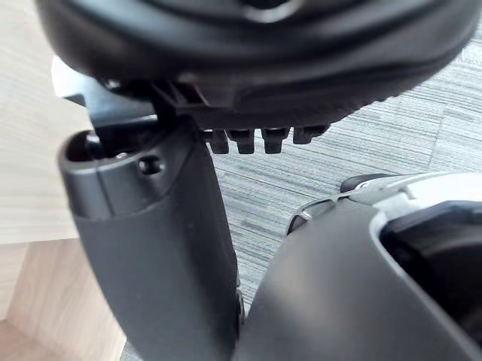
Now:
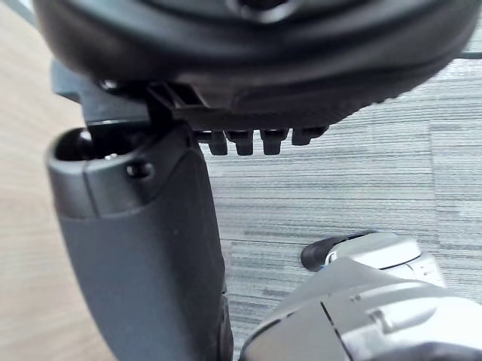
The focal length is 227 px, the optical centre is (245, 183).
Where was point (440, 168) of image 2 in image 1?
[440, 153]
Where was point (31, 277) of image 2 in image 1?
[35, 121]
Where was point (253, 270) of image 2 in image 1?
[237, 202]
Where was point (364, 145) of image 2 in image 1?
[377, 112]
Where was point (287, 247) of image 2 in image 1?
[274, 189]
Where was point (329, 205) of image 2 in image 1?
[325, 161]
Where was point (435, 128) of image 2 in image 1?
[450, 114]
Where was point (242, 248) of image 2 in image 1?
[232, 181]
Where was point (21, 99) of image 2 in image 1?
out of view
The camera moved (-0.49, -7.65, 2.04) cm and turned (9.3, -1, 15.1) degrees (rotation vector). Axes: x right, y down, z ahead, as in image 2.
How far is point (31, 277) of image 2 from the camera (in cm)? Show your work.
Match in image 1: (35, 121)
Lens distortion: small
Without the rotation = (35, 121) rotated by (-9.3, 1, -15.1) degrees = (41, 214)
Parallax in y = 214 - 277 = -63 px
Pixels from centre = 214 - 183 = 31 px
Depth = (focal length * move down - pixels from centre * move ahead) / parallax = (227 * (-7.65) - 31 * 2.04) / (-63) = (-1736.55 - 63.24) / (-63) = -1799.79 / (-63) = 28.6 cm
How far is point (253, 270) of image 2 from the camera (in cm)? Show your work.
Match in image 1: (237, 202)
Lens distortion: small
Without the rotation = (237, 202) rotated by (-9.3, 1, -15.1) degrees = (251, 240)
Parallax in y = 240 - 270 = -30 px
Pixels from centre = 240 - 183 = 57 px
Depth = (focal length * move down - pixels from centre * move ahead) / parallax = (227 * (-7.65) - 57 * 2.04) / (-30) = (-1736.55 - 116.28) / (-30) = -1852.83 / (-30) = 61.8 cm
